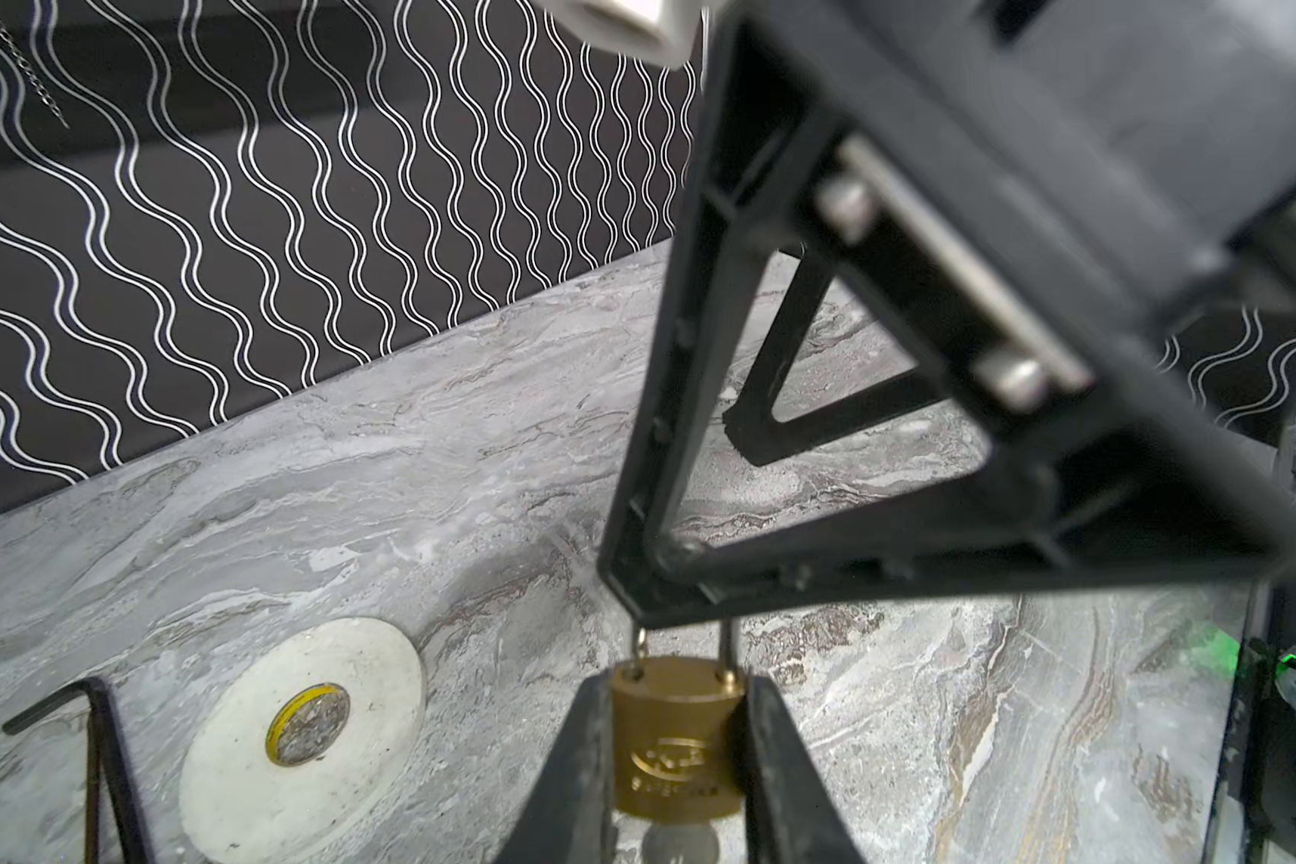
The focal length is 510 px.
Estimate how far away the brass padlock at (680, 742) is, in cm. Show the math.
Physical span ≈ 2.8 cm
Edges: (678, 656), (682, 822)
Apparent span = √((682 − 678)² + (822 − 656)²) = 166 px
Depth = focal length × physical span / apparent span = 510 × 2.8 / 166 = 8.6 cm
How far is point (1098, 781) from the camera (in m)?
0.273
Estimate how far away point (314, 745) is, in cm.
28.3
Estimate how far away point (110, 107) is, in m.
0.385
